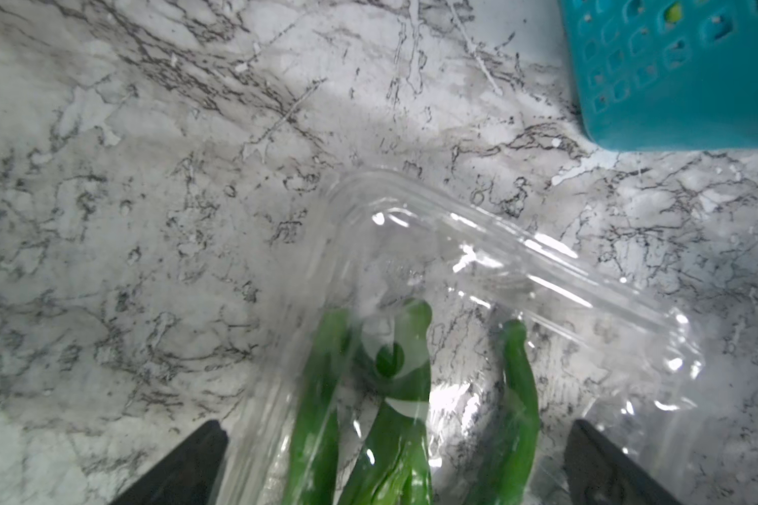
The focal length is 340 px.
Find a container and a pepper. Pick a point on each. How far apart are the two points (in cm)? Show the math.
Container: pixel (395, 243), depth ≈ 14.5 cm
Pepper: pixel (321, 421), depth ≈ 12.5 cm
Offset across the image ≈ 6.7 cm
Depth offset = 14.5 − 12.5 = 2.0 cm
Total distance = √(offset across the image² + depth offset²) = √(6.7² + 2.0²) = 7.0 cm
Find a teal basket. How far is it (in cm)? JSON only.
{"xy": [717, 26], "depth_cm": 9.7}
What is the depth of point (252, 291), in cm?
13.4
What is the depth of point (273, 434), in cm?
13.6
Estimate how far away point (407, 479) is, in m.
0.12
